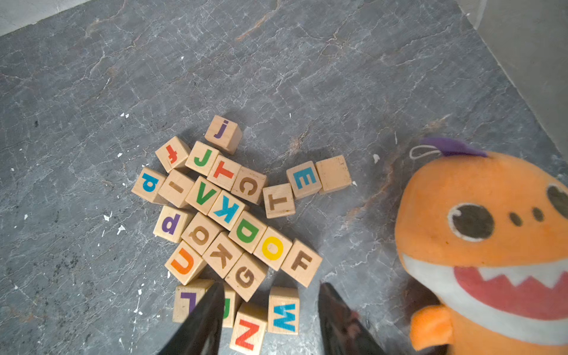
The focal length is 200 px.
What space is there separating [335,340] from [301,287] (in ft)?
0.478

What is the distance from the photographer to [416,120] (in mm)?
241

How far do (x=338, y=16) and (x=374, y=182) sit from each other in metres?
0.222

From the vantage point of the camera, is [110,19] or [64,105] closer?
[64,105]

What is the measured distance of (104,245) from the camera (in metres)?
0.240

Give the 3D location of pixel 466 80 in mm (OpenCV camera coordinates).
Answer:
(240, -113, 246)

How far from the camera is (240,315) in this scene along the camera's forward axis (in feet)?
0.609

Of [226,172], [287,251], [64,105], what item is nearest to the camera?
[287,251]

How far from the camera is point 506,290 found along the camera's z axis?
131 millimetres

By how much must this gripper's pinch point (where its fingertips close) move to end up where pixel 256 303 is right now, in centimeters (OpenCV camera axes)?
(-1.9, 7.4, 11.7)

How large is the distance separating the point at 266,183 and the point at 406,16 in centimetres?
28.8

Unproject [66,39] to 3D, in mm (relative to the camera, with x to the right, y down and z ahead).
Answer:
(-320, -199, 306)

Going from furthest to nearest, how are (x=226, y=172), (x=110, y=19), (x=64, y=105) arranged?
(x=110, y=19) → (x=64, y=105) → (x=226, y=172)

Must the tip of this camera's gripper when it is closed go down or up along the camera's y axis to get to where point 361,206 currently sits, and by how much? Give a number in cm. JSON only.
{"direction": "up", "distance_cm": 2.0}

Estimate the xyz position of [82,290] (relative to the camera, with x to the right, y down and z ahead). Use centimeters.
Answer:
(-22.2, 12.3, 23.2)

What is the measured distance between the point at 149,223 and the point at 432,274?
28.7 centimetres

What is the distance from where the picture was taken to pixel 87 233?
0.245 metres

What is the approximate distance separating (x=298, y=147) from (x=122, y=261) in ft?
0.804

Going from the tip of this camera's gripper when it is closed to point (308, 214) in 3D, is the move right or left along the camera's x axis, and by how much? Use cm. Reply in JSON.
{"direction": "right", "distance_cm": 4.0}

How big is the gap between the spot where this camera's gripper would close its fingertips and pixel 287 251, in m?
0.101

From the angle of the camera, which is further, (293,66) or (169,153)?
(293,66)

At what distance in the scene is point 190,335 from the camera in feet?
0.200

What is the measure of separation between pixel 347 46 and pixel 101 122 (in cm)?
34.8

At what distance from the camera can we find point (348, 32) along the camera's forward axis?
0.272 m

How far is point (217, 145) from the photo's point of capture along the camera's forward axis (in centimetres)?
22.5

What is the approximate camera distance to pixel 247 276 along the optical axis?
19.2 centimetres

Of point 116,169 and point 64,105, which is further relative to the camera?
point 64,105
